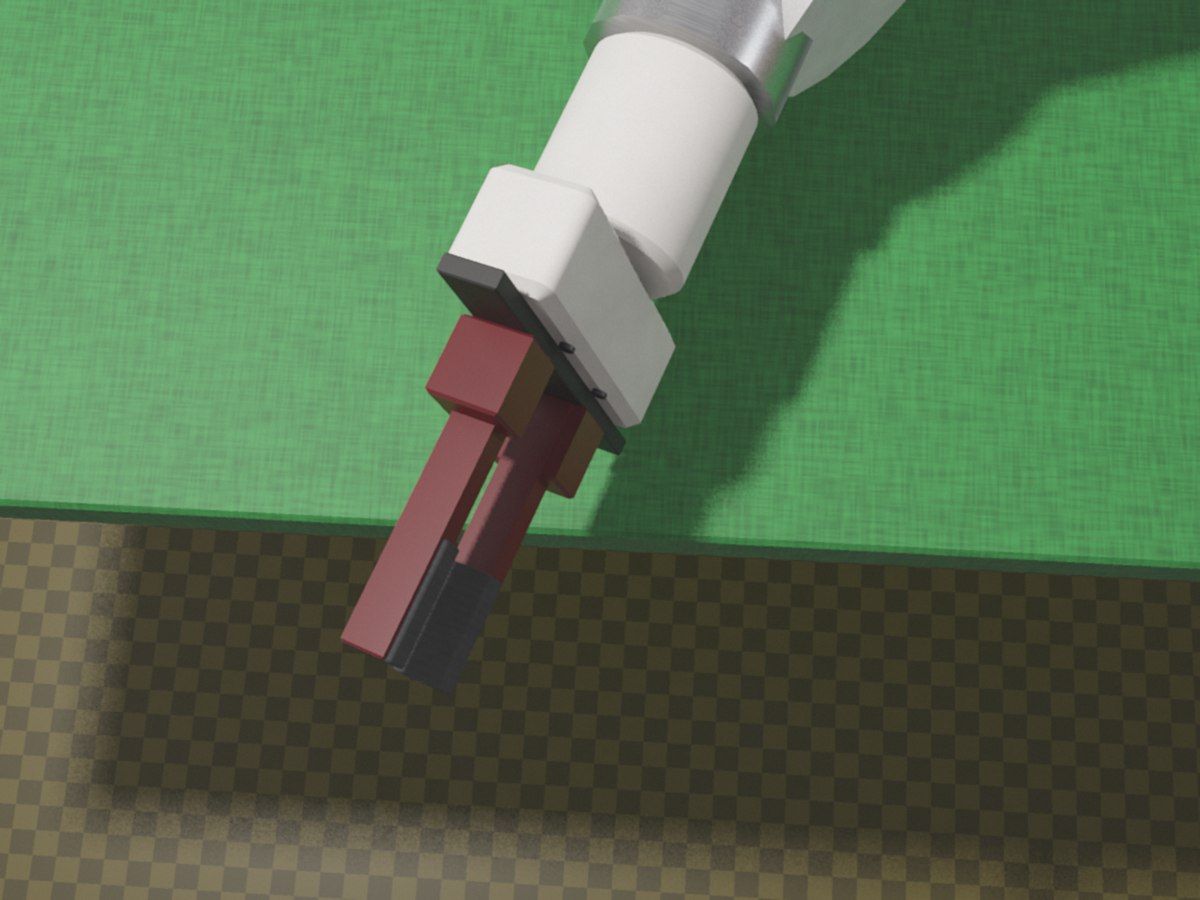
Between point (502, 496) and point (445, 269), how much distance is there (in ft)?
0.280

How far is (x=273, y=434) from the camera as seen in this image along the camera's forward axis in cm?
52.2

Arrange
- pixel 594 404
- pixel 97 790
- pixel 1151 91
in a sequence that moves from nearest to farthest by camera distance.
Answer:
pixel 594 404 → pixel 1151 91 → pixel 97 790

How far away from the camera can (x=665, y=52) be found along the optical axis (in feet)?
1.398

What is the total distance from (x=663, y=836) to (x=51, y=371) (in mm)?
979

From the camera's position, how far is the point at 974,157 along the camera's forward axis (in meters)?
0.544

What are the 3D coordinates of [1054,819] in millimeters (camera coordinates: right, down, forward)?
(429, 349, 1387)

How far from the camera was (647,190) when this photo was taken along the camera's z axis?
417mm

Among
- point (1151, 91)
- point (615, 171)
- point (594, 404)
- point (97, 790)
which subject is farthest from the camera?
point (97, 790)

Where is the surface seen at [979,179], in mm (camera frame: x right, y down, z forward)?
(140, -100, 542)

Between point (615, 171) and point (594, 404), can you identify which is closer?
point (615, 171)

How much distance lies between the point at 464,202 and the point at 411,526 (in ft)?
0.601

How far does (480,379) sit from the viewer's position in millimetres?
394

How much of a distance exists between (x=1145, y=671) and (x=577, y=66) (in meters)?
1.077

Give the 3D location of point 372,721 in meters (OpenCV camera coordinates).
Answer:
(-0.219, 0.262, 1.417)

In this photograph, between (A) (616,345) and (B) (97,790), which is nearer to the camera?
(A) (616,345)

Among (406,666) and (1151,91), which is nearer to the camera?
(406,666)

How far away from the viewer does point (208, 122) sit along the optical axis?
1.808 feet

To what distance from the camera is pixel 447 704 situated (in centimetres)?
142.0

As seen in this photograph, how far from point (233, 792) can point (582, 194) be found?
1141 millimetres

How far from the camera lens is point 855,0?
457 mm

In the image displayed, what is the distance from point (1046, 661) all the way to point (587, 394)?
1093 millimetres

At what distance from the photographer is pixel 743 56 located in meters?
0.427
